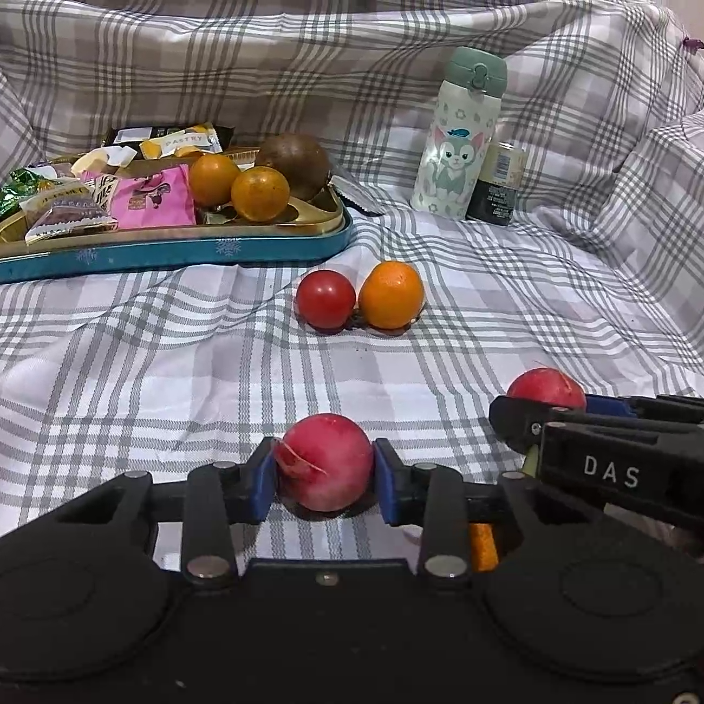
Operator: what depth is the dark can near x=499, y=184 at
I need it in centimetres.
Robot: Approximately 38.4 cm.
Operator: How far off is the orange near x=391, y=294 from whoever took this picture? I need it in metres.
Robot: Approximately 0.224 m.
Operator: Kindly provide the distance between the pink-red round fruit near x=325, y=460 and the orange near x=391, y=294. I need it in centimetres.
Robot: Approximately 12.0 cm.
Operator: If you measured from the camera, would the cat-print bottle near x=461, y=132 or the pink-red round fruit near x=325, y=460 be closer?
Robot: The pink-red round fruit.
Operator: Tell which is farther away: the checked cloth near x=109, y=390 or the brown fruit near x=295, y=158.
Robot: The brown fruit.
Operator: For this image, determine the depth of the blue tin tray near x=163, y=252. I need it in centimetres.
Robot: Approximately 24.6 cm.
